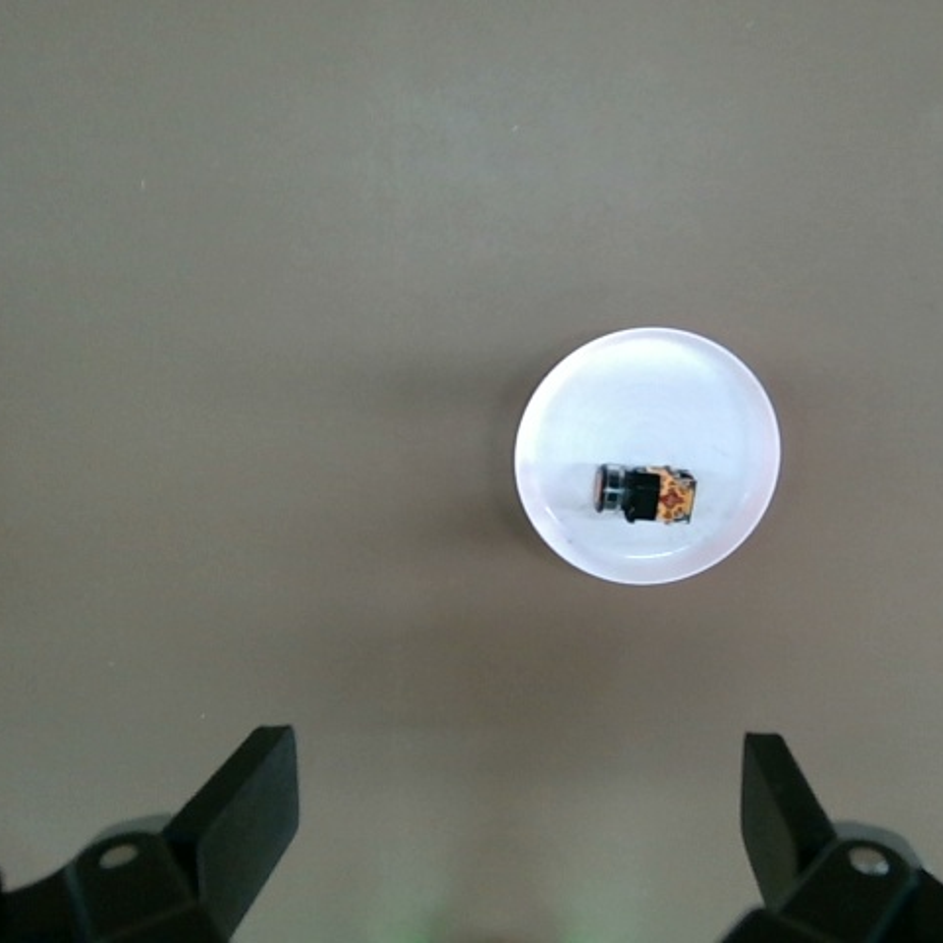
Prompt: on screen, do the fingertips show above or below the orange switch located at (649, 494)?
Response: below

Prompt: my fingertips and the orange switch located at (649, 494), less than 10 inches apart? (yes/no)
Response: no

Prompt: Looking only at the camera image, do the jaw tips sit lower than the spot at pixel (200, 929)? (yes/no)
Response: no

